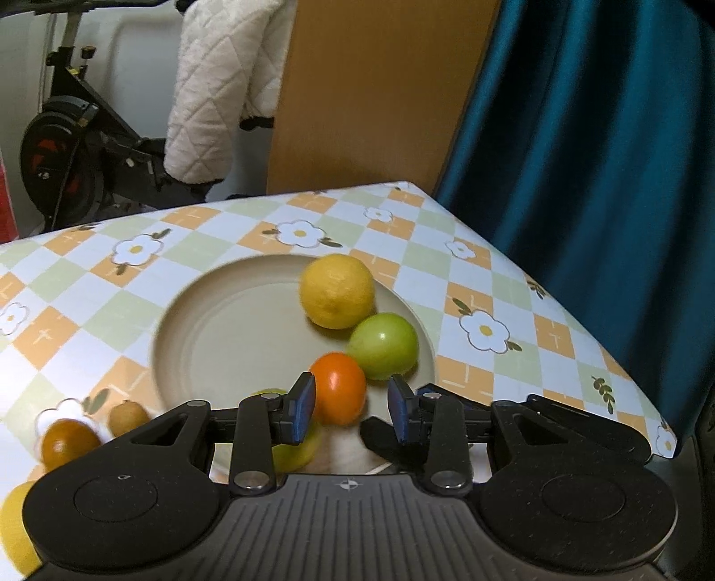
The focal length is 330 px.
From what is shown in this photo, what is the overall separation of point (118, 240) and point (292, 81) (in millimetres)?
361

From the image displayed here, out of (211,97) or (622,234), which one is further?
(211,97)

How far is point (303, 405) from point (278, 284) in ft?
0.57

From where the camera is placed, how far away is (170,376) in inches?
7.36

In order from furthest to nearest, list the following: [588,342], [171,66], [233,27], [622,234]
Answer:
1. [171,66]
2. [233,27]
3. [622,234]
4. [588,342]

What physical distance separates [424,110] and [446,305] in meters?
0.36

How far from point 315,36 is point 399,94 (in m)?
0.17

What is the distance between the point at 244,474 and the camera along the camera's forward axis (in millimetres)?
63

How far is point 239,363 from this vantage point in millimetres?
219

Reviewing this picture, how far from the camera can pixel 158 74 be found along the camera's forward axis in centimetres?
82.7

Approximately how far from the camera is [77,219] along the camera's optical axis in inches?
34.66

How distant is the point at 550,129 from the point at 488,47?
0.18 meters

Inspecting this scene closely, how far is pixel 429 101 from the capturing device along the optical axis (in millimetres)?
470

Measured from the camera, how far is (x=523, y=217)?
0.48 m

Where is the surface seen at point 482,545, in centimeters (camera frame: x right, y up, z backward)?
(2.2, -4.0, -4.2)

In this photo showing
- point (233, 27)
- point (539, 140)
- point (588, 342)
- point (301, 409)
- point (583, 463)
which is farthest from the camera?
point (233, 27)

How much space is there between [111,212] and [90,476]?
1.35 m

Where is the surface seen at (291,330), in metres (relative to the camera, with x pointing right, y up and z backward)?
(-0.044, -0.021, -0.251)

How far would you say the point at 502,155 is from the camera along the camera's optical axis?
477 millimetres

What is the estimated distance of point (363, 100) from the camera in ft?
1.55

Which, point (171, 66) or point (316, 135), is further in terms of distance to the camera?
point (171, 66)

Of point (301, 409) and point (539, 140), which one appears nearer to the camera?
point (301, 409)

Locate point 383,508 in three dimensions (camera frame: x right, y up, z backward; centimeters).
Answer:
(0.6, -3.8, -5.4)
